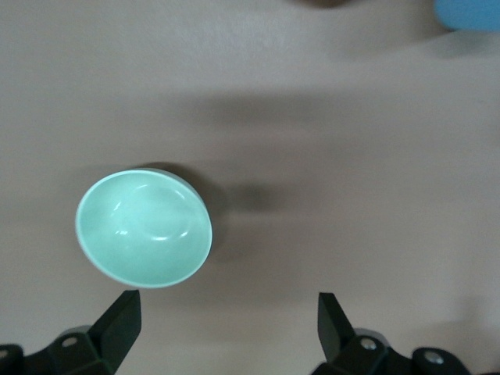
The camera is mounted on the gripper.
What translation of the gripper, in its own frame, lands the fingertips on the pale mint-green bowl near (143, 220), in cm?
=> left 11.3, up 0.1 and forward 18.9
